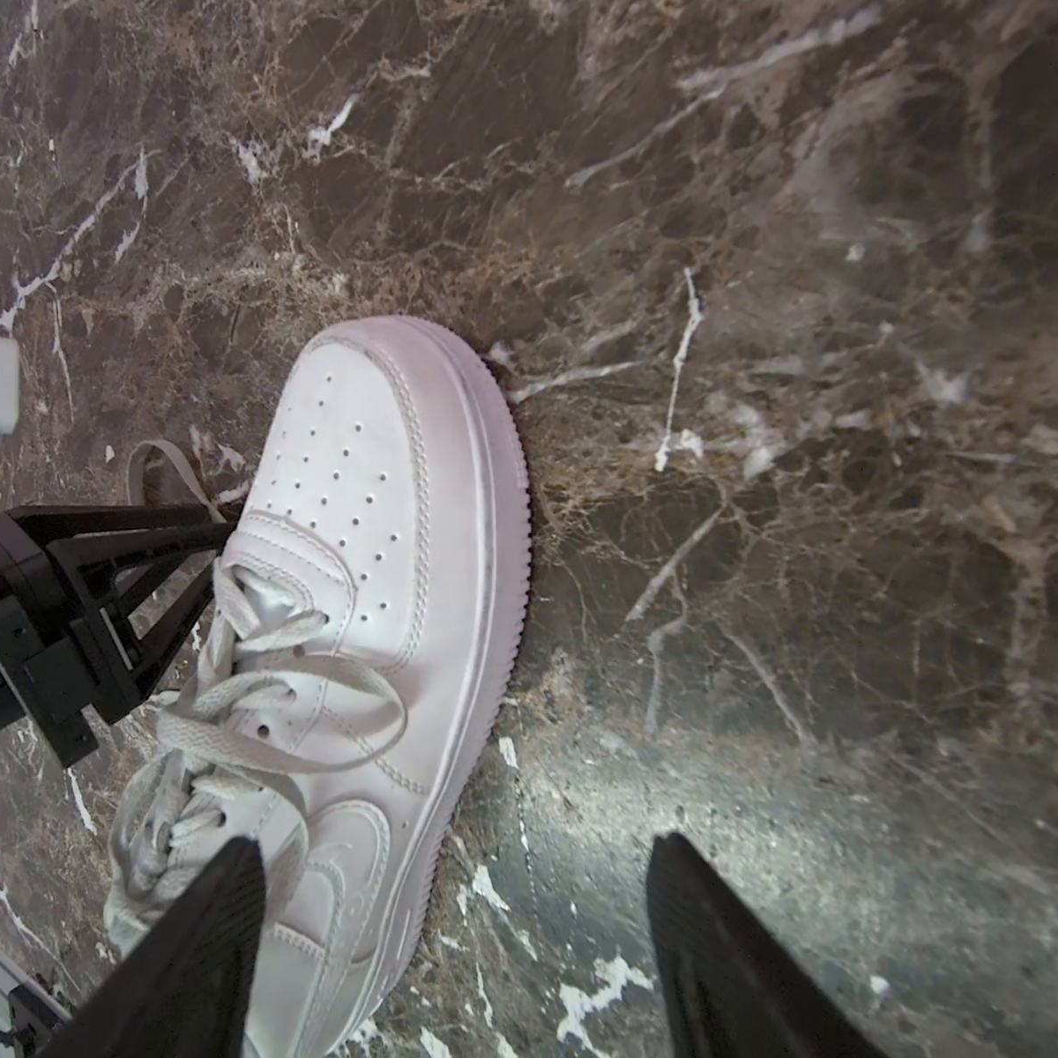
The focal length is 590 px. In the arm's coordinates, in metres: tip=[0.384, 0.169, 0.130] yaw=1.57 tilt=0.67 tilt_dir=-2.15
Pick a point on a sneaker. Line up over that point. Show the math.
Sneaker: at (324, 729)
Where the gripper would land: (647, 658)
Offset right in the image ≈ -0.085 m
Offset up in the image ≈ -0.021 m
Image right, in the arm's axes = (cos(yaw), sin(yaw)) = (cos(1.57), sin(1.57)) = (0.001, 1.000)
Image up, in the arm's axes = (-sin(yaw), cos(yaw)) = (-1.000, 0.001)
Move = offset right * image right + offset up * image up = -0.085 * (0.001, 1.000) + (-0.021) * (-1.000, 0.001) = (0.021, -0.085) m
Target = tip + move = (0.384, 0.169) + (0.021, -0.085) = (0.405, 0.084) m
Distance to move = sqrt(0.021^2 + (-0.085)^2) = 0.088 m
Lined up before moving (within 0.02 m)? 0.088 >= 0.02, so no
